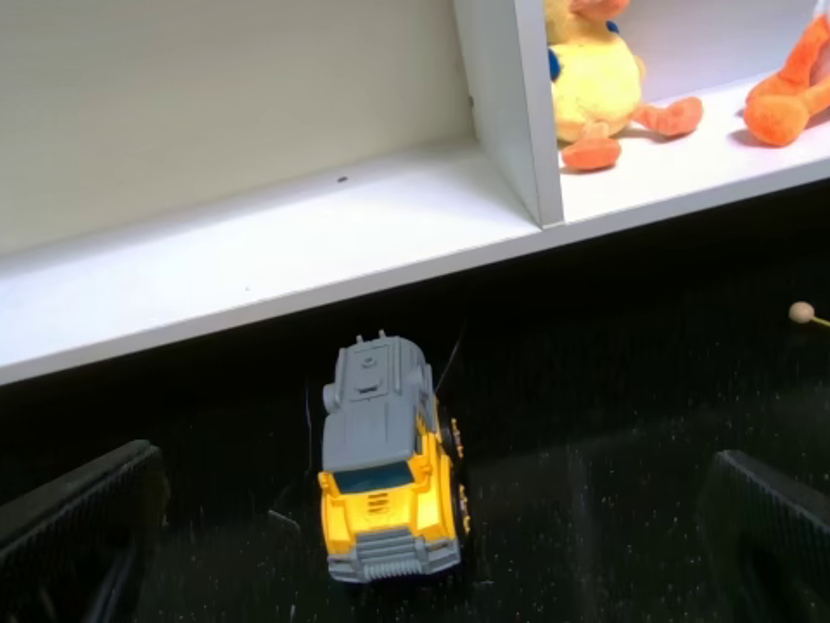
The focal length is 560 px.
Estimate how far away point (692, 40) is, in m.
0.408
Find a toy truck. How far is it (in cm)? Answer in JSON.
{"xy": [389, 487], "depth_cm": 23.1}
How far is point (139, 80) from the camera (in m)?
0.413
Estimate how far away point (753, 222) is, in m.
0.422
